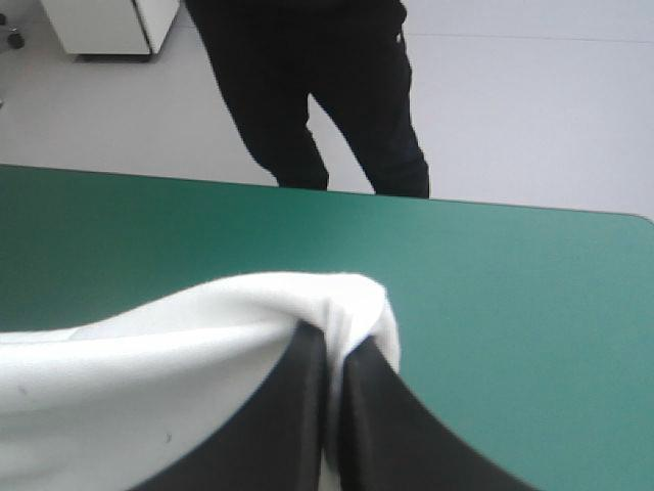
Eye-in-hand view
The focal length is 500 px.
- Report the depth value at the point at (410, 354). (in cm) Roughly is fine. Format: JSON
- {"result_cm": 54}
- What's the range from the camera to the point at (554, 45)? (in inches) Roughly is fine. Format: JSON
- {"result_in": 73}
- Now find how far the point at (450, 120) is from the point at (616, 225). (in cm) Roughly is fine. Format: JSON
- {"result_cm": 107}
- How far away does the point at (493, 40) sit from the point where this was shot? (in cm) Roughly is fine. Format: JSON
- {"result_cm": 189}
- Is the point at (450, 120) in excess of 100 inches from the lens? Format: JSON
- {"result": false}
